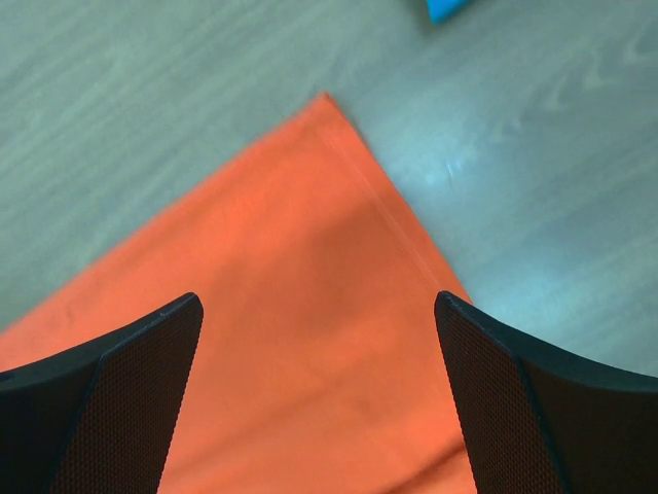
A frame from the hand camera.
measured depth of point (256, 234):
24 cm
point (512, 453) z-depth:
9 cm
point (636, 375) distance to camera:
7 cm
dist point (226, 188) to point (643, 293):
25 cm
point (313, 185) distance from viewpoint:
24 cm
